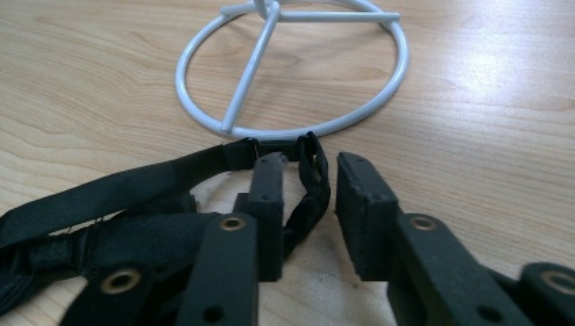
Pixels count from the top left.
Range to point (x=384, y=313)? Reply in plain English.
Answer: Close to 9.5 centimetres.
Which is further into the scene, point (x=44, y=165) or point (x=319, y=295)? Reply in plain English.
Answer: Point (x=44, y=165) is farther.
More than 8.3 centimetres between the camera and point (x=506, y=146)? Answer yes or no.
Answer: Yes.
depth from camera for point (x=312, y=189)
Reply in plain English.
Answer: Around 9.6 centimetres.
Which one is closer to the lens, point (x=181, y=131) or point (x=76, y=213), in this image? Reply in plain English.
Answer: Point (x=76, y=213) is nearer.
